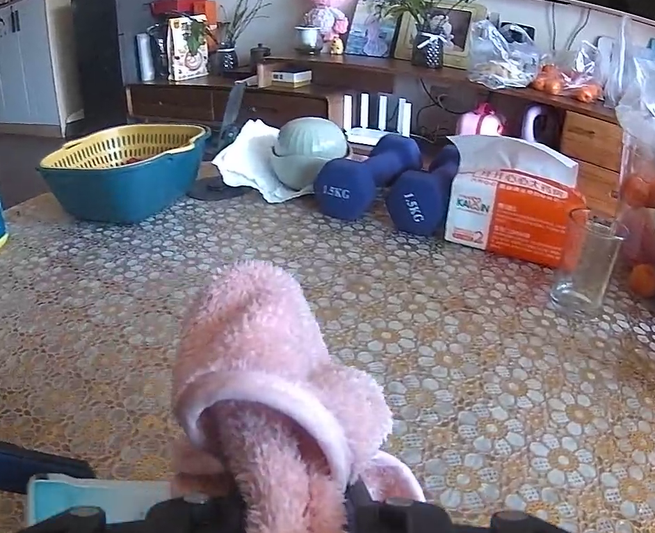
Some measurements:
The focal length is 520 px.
How much farther off is the blue basket at (124,169) than the pink fluffy towel at (270,371)?
[A] 0.70 m
[B] 1.37 m
[C] 0.19 m
[D] 0.36 m
Answer:
D
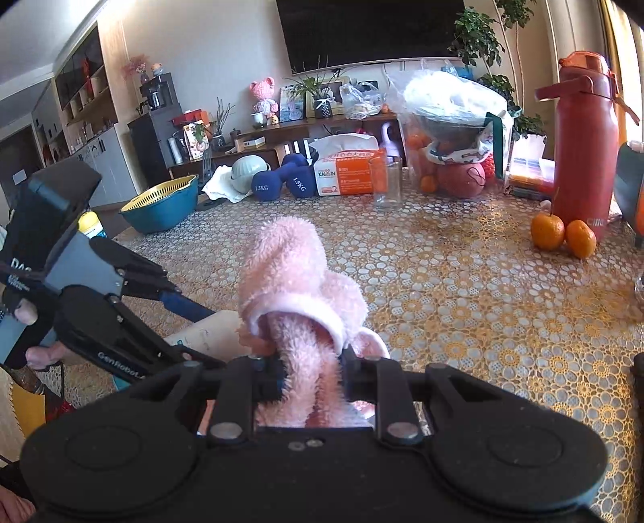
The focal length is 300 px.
How much farther off is point (301,24) than the pink fluffy towel at (294,281)?
[A] 3.01 m
[B] 2.01 m
[C] 1.34 m
Answer:
C
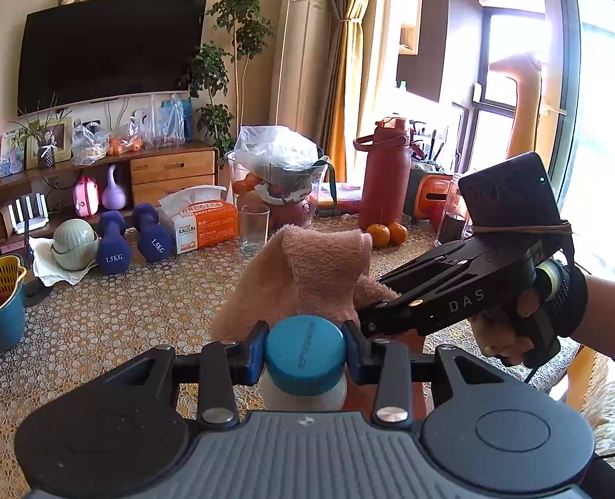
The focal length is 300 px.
How much farther off is the patterned table at (110,310) than the towel at (304,270)?
[A] 0.10 m
[B] 0.19 m
Answer:
B
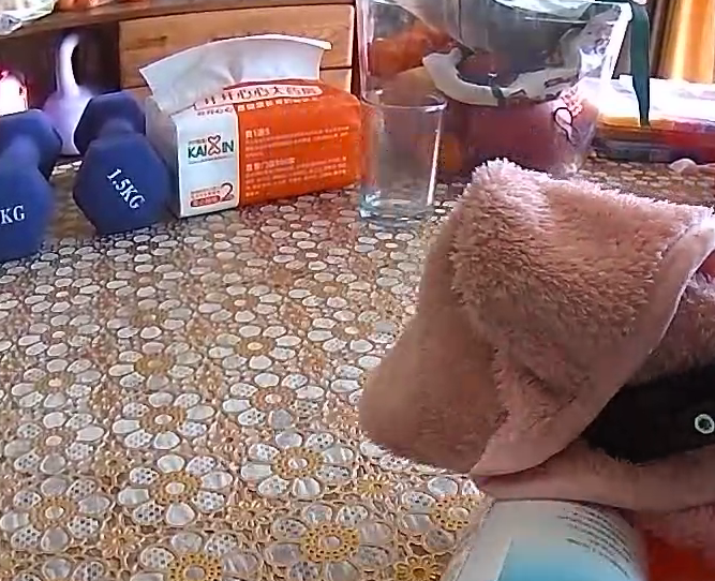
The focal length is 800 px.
How much farther off is the tissue box at (264,142) than the towel at (564,324)?
[A] 1.32 m
[B] 0.56 m
[C] 0.86 m
[D] 0.36 m
Answer:
D
